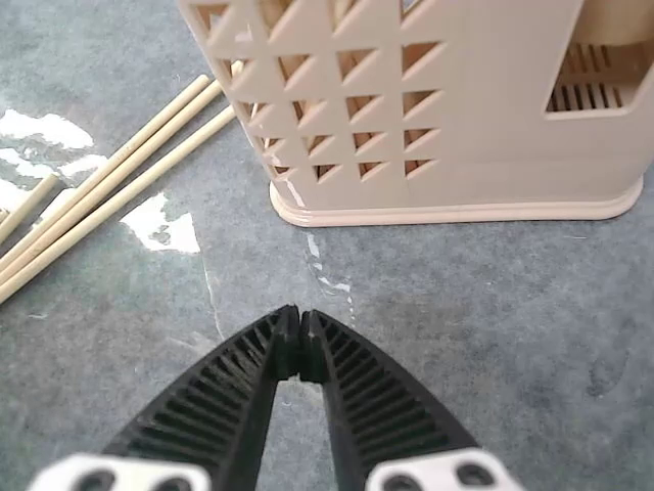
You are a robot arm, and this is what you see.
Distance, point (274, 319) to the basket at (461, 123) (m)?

Just about 0.08 m.

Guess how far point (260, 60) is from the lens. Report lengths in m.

Roughly 0.12 m.

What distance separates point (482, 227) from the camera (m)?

Close to 0.18 m.

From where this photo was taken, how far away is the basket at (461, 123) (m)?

Its depth is about 0.13 m.

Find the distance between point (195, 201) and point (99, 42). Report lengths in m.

Around 0.14 m, point to point.

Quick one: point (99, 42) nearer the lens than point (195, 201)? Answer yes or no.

No.

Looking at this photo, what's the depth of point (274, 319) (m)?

0.13 m.

